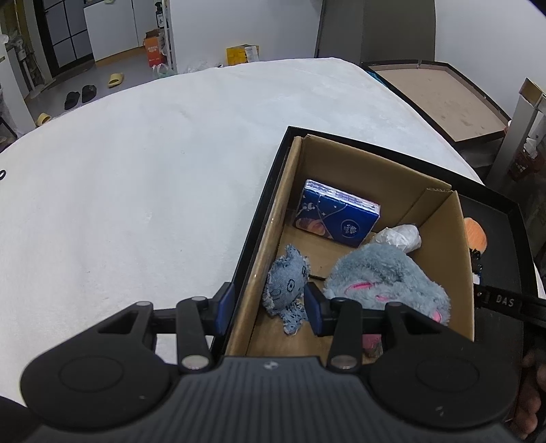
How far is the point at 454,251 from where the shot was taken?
16.1cm

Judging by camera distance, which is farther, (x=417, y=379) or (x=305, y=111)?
(x=305, y=111)

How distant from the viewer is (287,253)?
197mm

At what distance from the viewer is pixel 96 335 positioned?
0.062 meters

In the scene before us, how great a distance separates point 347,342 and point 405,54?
0.935 m

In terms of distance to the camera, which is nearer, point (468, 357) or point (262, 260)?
point (468, 357)

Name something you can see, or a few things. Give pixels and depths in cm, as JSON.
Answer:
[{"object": "blue tissue pack", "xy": [336, 218], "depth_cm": 21.8}, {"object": "white-covered table", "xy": [137, 170], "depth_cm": 31.0}, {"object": "box", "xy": [358, 164], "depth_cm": 19.7}, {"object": "denim toy", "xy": [285, 283], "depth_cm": 18.2}, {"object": "white plastic wad", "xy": [399, 237], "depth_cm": 20.6}, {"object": "grey plush", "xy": [386, 273], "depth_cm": 16.8}]

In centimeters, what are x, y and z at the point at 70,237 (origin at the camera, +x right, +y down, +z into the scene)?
(-24.4, 1.3, 24.4)

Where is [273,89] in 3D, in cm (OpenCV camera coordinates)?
(1.0, -27.2, 44.9)

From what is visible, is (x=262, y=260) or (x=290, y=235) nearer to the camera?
(x=262, y=260)

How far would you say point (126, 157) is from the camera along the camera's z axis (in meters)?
0.326

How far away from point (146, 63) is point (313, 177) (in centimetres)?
215.5

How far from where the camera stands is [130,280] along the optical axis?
22.2 cm

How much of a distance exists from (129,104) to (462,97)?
0.883 meters

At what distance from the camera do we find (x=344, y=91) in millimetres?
456

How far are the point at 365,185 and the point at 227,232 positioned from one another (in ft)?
0.472

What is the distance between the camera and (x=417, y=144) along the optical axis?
0.369 metres

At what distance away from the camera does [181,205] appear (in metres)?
0.279
